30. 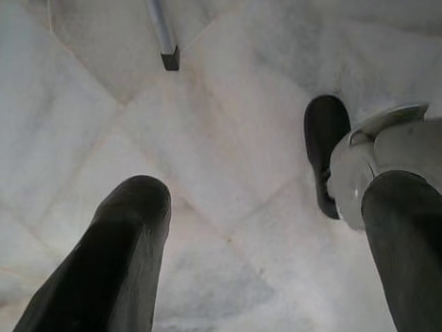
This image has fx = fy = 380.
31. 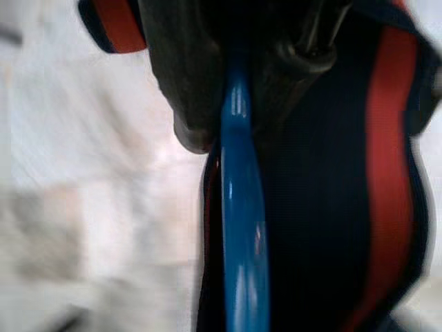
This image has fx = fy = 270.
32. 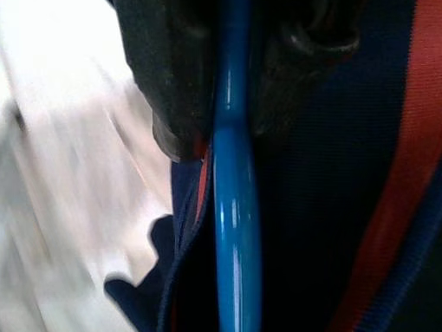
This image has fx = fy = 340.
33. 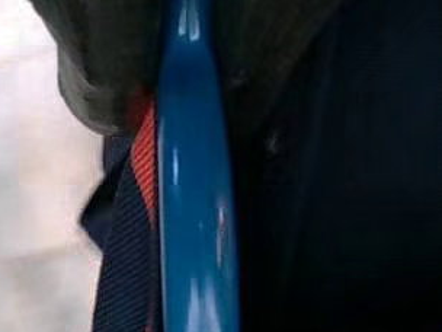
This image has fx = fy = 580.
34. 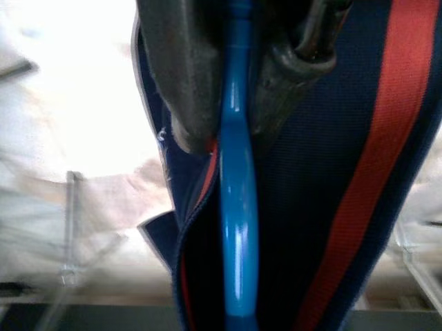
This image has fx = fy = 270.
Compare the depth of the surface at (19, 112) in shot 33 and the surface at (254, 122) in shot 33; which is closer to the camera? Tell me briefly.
Closer: the surface at (254, 122) in shot 33

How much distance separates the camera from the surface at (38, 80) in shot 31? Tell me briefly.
Approximately 30.6 in.

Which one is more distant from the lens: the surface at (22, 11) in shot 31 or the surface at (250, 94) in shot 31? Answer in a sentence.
The surface at (22, 11) in shot 31 is the farther one.

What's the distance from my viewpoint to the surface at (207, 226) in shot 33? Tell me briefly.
Approximately 2.6 in.

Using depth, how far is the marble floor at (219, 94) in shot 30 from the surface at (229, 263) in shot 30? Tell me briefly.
Looks like 10.9 in.

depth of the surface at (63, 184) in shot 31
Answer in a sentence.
The surface at (63, 184) in shot 31 sits about 31.9 in away.

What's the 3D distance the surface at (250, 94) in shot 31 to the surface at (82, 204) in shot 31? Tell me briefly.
Estimated: 34.0 in.

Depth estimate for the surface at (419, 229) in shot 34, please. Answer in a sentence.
The depth is 40.7 in.

